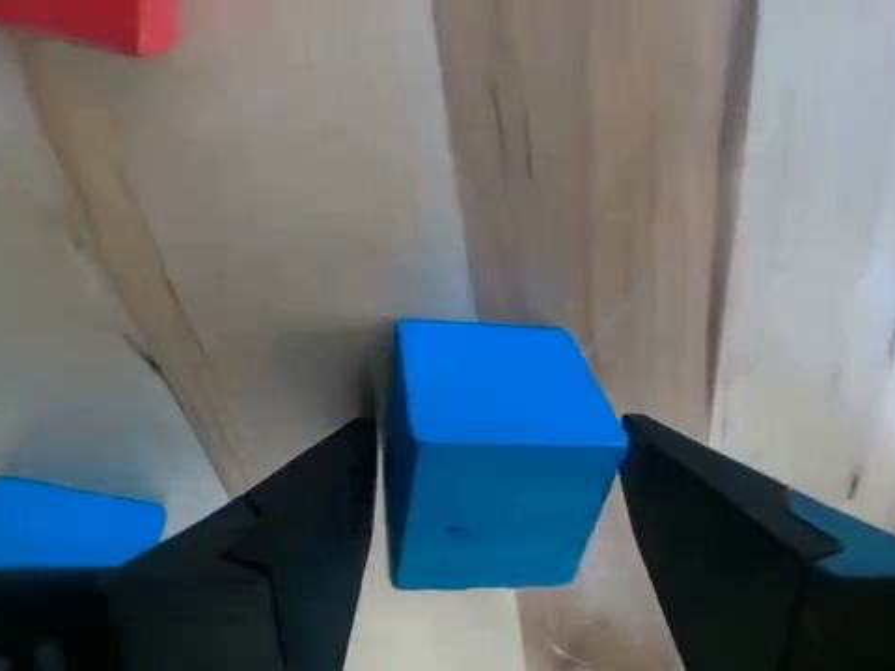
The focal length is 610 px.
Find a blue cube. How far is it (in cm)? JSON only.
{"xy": [504, 429], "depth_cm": 8.1}
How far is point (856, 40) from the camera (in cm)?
8.7
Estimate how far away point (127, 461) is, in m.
0.109
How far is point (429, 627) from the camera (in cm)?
14.9
